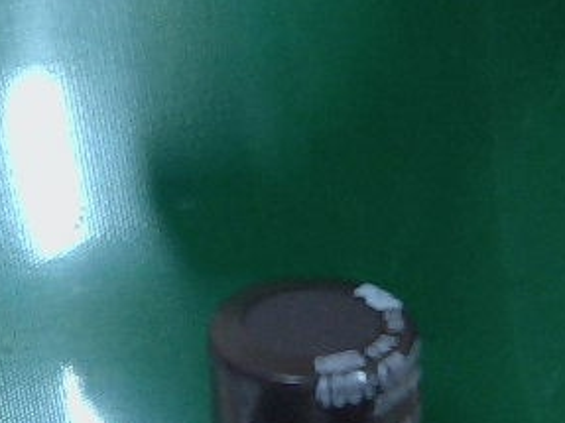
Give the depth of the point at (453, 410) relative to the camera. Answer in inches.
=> Somewhere near 9.0 inches.
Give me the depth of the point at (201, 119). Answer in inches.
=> Close to 8.2 inches.
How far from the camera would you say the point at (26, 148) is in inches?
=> About 8.2 inches.
